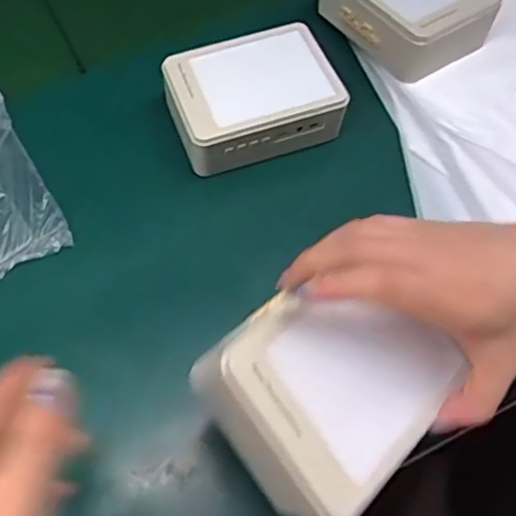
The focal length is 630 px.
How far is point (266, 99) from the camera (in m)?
0.53
